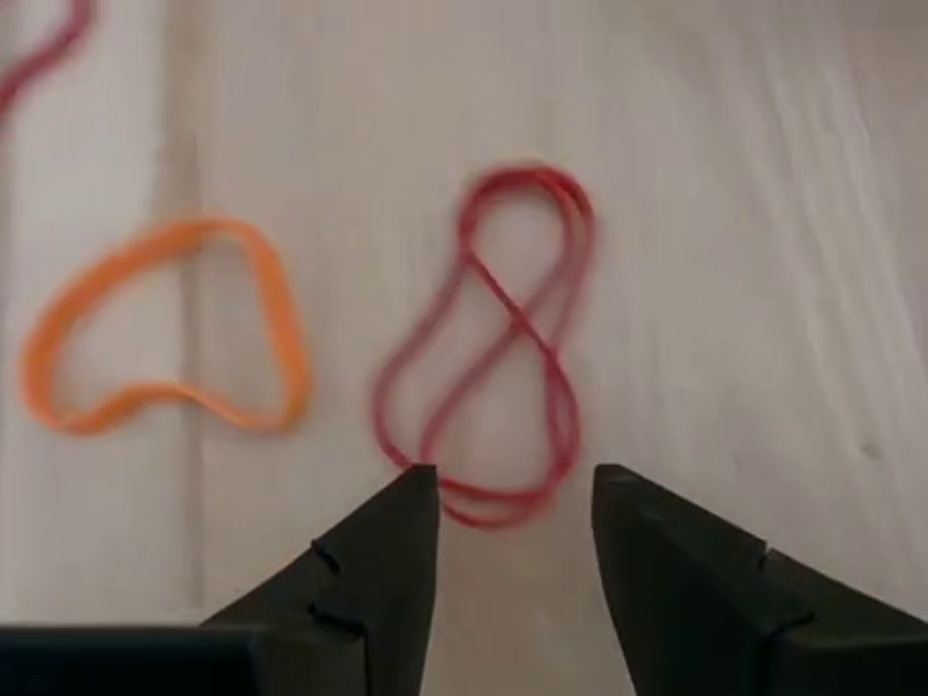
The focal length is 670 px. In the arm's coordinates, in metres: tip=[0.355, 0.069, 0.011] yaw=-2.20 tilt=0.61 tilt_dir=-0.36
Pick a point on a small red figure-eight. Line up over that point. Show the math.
Small red figure-eight: at (486, 352)
Spot straight below the gripper: (521, 496)
Gap right in the picture ≈ -0.006 m
Gap up in the picture ≈ 0.028 m
Picture right, in the arm's axes = (cos(yaw), sin(yaw)) = (cos(-2.20), sin(-2.20)) = (-0.589, -0.808)
Picture up, in the arm's axes = (-sin(yaw), cos(yaw)) = (0.808, -0.589)
Move = gap right · picture right + gap up · picture up = -0.006 · (-0.589, -0.808) + 0.028 · (0.808, -0.589) = (0.026, -0.012) m
New position = tip + move = (0.355, 0.069) + (0.026, -0.012) = (0.381, 0.057) m
Distance to move = √(0.026² + (-0.012)²) = 0.029 m
Already lined up (within 0.02 m)? 0.029 ≥ 0.02, so no
